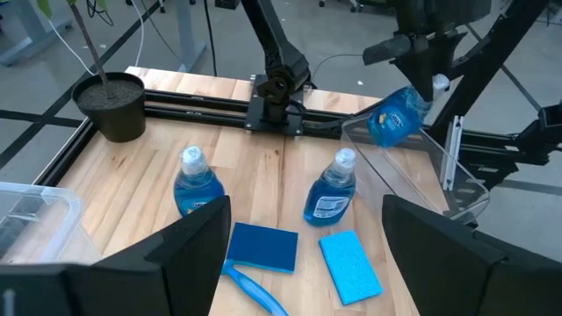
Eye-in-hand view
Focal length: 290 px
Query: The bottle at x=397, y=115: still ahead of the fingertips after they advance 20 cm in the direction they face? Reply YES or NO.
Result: YES
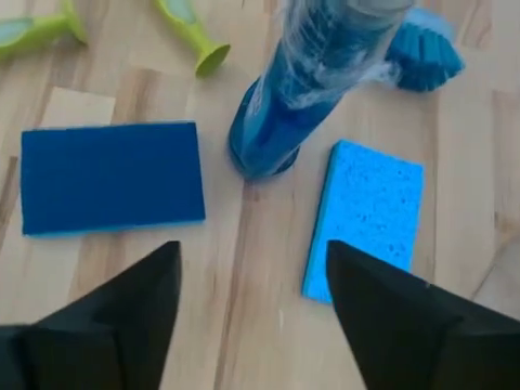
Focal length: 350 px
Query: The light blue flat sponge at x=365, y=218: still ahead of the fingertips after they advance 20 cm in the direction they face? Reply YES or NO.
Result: NO
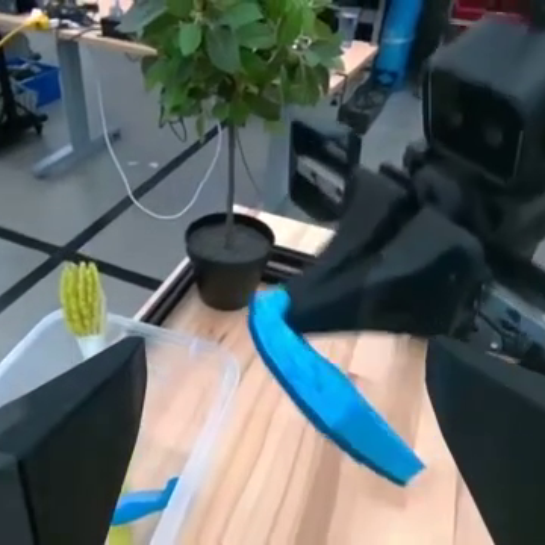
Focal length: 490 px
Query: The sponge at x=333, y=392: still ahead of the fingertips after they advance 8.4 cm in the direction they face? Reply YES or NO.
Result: NO
